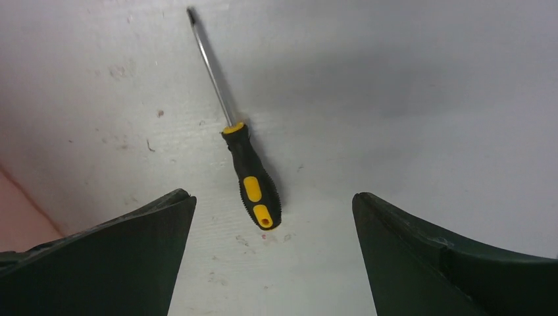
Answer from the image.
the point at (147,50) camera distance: 17.8 cm
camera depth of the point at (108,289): 7.3 cm
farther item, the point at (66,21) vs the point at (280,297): the point at (280,297)
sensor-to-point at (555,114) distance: 19.5 cm
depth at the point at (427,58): 17.8 cm
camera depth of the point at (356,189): 22.5 cm
